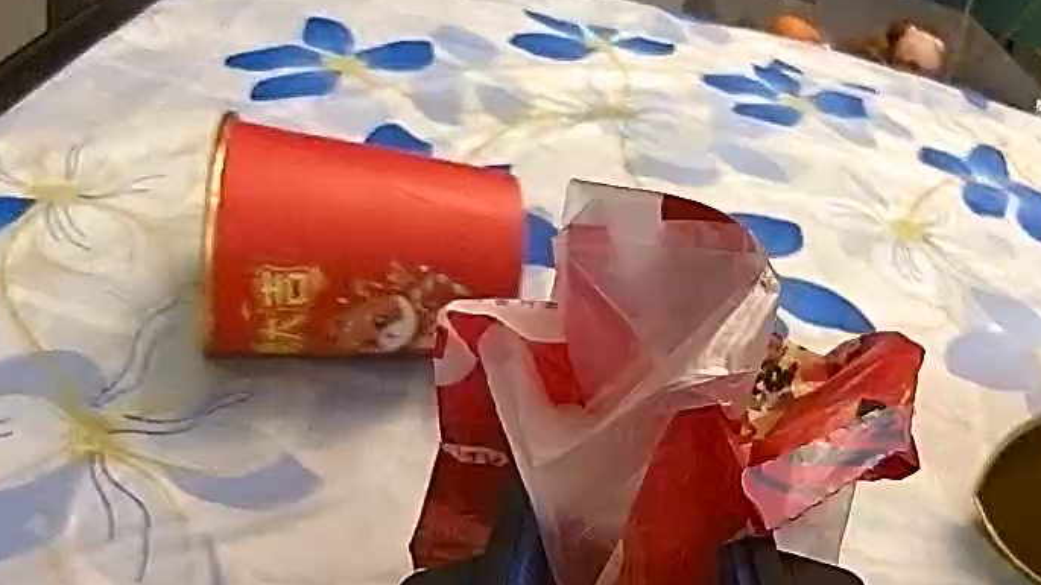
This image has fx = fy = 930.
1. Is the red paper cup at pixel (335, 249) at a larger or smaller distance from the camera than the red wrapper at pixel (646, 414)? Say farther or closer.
Farther.
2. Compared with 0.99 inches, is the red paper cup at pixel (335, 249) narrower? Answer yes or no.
No.
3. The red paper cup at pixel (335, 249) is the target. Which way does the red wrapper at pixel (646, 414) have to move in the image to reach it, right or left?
Left.
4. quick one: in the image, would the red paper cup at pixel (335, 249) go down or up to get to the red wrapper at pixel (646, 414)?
Down.
